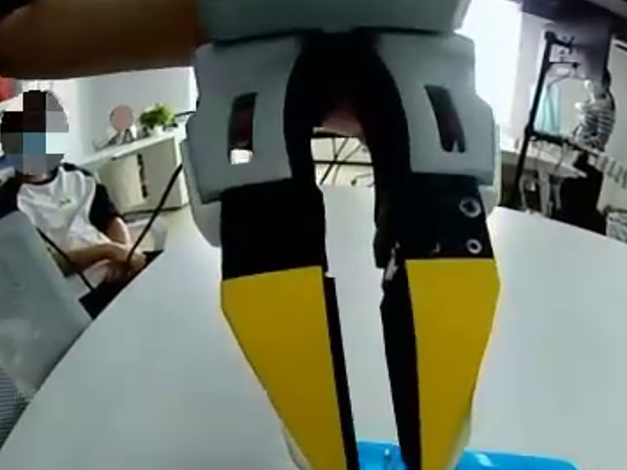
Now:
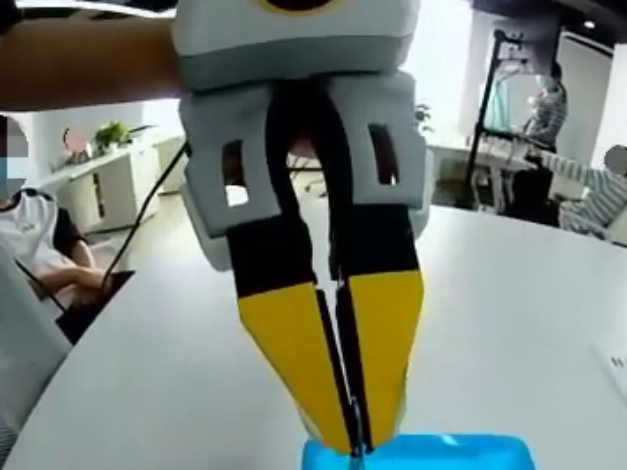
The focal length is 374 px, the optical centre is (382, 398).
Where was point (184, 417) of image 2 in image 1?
[198, 407]
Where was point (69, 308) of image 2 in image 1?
[101, 283]
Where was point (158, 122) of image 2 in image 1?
hidden
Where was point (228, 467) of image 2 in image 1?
[240, 466]
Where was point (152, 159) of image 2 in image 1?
hidden
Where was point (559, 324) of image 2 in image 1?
[610, 336]
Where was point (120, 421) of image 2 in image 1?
[131, 405]
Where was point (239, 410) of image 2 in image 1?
[258, 404]
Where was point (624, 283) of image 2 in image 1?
out of view
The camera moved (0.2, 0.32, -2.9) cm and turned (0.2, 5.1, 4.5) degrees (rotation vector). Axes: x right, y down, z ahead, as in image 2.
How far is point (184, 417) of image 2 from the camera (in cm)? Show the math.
Same point in image 1: (198, 407)
Lens distortion: too large to triangulate
Estimated depth ≈ 25.2 cm
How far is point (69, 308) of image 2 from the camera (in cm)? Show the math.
Same point in image 1: (101, 283)
Lens distortion: too large to triangulate
Estimated depth ≈ 65.2 cm
